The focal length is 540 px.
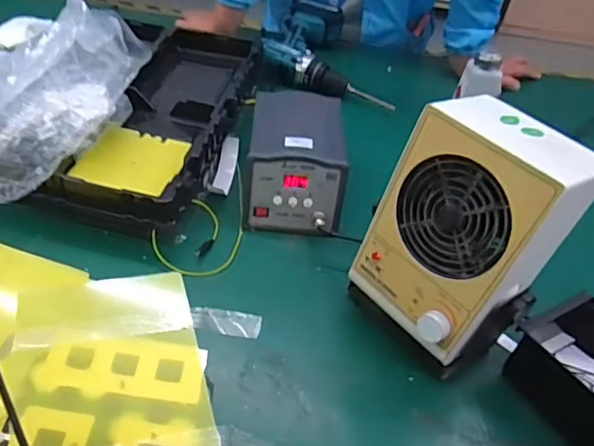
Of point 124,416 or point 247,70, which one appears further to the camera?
point 247,70

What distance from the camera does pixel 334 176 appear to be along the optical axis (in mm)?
696

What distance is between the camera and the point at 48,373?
0.373 m

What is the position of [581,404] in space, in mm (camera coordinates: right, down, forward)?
(263, 171, 531)

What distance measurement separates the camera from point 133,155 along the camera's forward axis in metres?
0.711

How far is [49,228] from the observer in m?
0.645

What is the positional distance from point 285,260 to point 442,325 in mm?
229

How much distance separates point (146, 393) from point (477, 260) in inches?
12.24

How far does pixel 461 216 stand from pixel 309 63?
549 millimetres

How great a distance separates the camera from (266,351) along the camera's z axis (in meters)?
0.577

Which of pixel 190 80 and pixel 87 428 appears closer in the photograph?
pixel 87 428

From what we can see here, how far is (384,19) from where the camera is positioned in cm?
109.0

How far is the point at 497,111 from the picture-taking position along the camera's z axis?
0.521m

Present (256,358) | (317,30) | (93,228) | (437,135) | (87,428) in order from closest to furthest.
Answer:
(87,428) < (437,135) < (256,358) < (93,228) < (317,30)

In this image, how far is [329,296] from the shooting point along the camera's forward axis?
2.124 ft

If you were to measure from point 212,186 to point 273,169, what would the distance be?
108 millimetres

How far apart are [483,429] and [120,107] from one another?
1.960 ft

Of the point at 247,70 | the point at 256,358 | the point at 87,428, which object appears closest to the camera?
the point at 87,428

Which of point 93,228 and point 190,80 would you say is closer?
point 93,228

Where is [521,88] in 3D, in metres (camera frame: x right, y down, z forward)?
(0.400, -0.239, 1.068)

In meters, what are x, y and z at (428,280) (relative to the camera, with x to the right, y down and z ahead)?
(0.124, 0.058, 0.542)

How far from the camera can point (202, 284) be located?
607mm

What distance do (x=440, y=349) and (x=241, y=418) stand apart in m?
0.207
